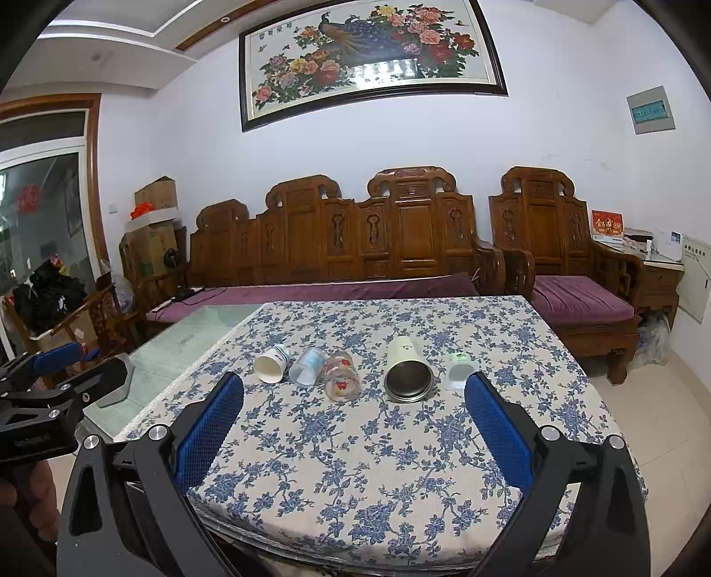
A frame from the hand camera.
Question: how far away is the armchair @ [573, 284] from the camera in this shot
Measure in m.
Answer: Roughly 1.09m

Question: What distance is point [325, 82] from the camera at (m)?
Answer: Roughly 1.37m

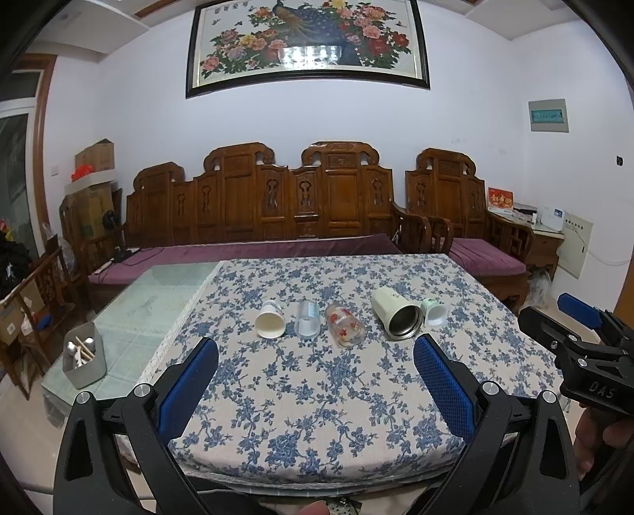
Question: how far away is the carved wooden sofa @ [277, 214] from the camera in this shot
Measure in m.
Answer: Roughly 1.59m

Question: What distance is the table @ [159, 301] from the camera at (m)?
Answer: Roughly 0.69m

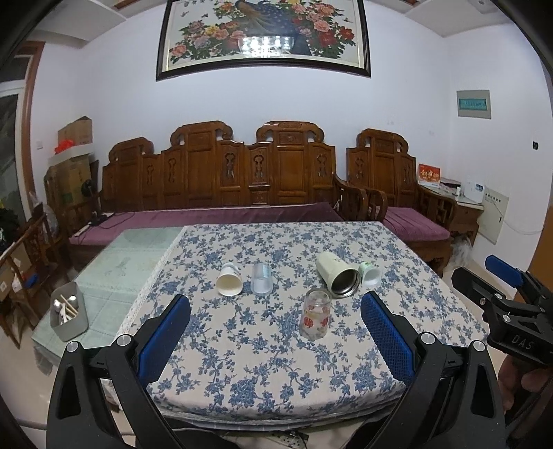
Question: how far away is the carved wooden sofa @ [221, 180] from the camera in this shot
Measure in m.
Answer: Roughly 1.56m

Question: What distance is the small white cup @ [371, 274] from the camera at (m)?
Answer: Roughly 0.57m

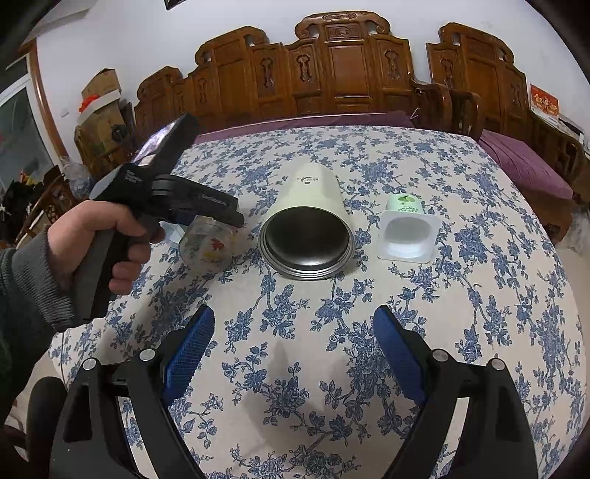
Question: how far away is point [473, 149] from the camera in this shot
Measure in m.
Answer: Roughly 0.41m

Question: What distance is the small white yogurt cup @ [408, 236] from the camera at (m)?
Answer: Roughly 0.22m

